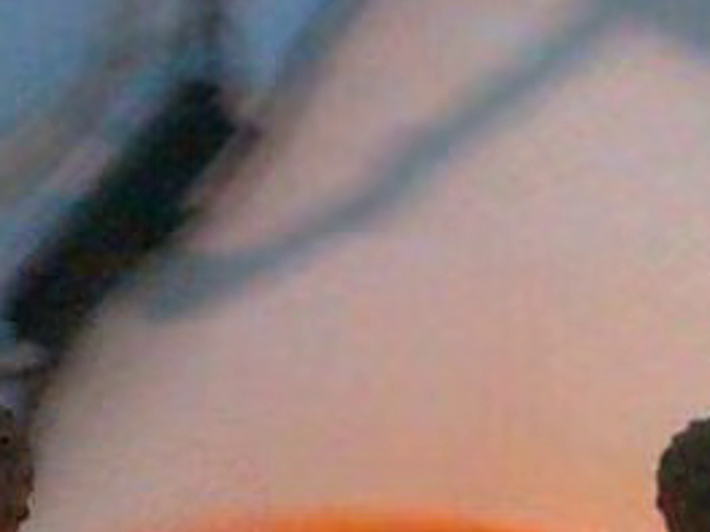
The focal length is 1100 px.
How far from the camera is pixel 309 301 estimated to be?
0.312 meters

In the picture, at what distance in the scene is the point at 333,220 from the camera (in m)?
0.337

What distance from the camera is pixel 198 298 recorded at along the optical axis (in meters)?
0.379

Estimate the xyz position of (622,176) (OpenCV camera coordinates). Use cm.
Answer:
(5.6, -1.8, 23.8)

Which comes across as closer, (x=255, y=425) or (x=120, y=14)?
(x=255, y=425)

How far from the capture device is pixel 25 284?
46.8 centimetres

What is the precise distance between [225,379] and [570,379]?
0.462 feet

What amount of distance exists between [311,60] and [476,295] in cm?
23.7

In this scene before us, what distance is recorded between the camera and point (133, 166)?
1.525 feet

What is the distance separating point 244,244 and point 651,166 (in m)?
0.179

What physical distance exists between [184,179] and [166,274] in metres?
0.054

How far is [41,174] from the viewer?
50.2cm

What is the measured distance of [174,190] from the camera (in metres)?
0.455

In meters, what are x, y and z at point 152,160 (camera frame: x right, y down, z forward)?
(-0.086, -0.043, 0.462)

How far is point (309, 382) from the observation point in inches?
10.99

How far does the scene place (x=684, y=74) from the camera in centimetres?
24.7

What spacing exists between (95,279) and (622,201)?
27.4 centimetres

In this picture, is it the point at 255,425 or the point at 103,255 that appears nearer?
the point at 255,425

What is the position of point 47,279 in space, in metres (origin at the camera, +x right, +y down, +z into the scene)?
(-0.132, 0.006, 0.462)
